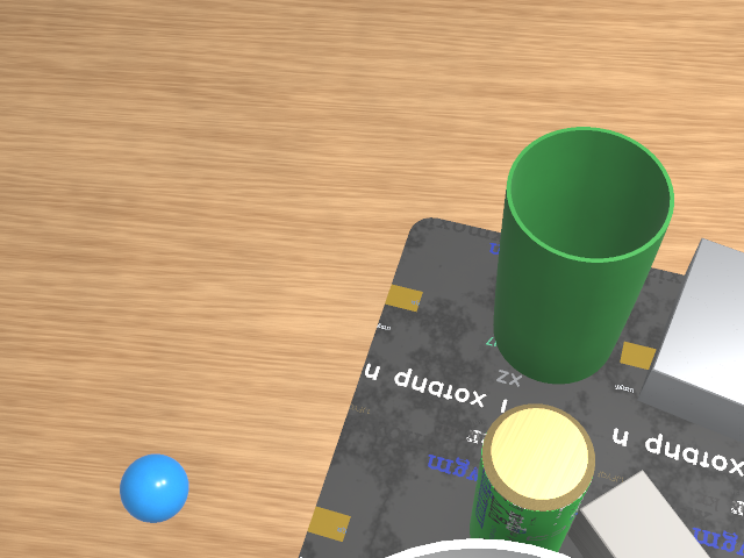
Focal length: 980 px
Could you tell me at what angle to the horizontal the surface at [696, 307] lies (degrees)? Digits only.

0

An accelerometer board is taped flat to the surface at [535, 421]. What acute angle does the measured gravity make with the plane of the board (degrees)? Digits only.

90

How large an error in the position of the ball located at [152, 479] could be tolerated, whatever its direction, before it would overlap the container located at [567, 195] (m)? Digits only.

0.210

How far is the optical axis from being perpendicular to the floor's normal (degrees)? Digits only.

60

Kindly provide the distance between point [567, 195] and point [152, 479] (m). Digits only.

0.292

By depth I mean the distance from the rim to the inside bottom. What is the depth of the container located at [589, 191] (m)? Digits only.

0.152

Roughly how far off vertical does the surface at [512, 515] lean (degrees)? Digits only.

0

